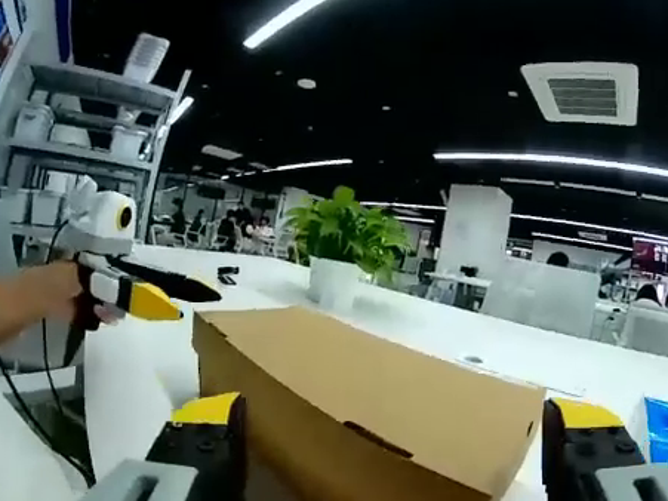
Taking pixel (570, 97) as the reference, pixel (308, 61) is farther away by 1.01 metres.
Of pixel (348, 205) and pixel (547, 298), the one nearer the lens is pixel (348, 205).
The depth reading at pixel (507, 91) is 2.33 metres.
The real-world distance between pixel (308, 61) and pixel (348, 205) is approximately 2.67 metres.
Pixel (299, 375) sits 0.19 metres from the camera.
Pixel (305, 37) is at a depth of 2.39 metres.
